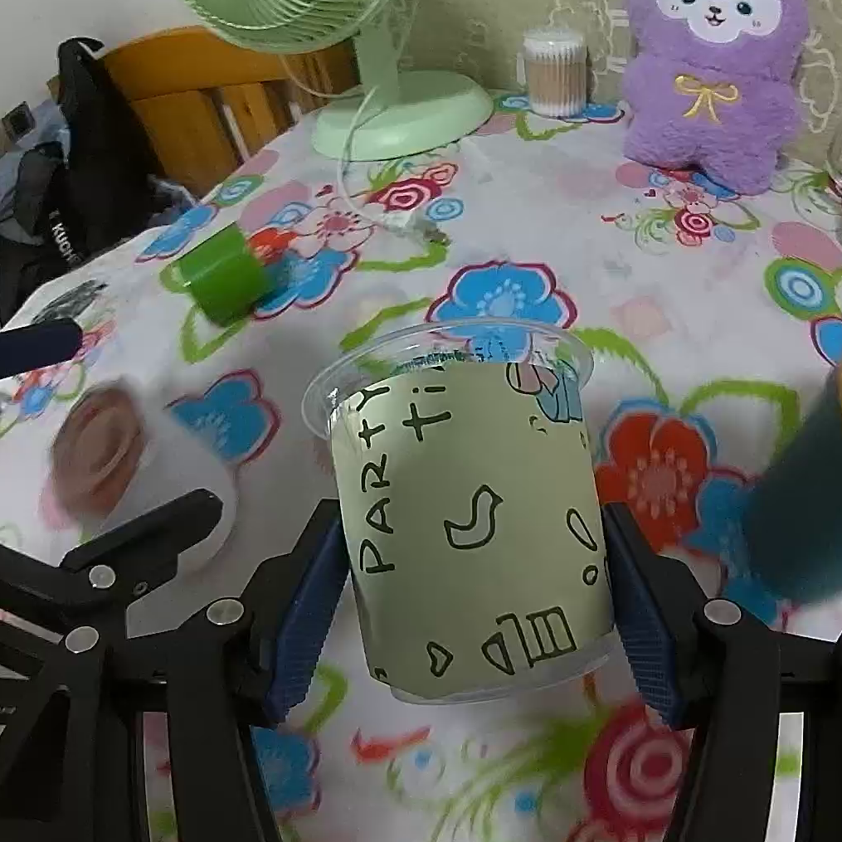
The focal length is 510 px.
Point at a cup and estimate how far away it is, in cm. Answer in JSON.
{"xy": [459, 446], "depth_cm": 9.5}
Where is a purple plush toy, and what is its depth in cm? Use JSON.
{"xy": [717, 12], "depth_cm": 24.6}
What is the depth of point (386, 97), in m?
0.404
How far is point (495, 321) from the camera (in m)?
0.269
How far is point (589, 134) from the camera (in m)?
0.389
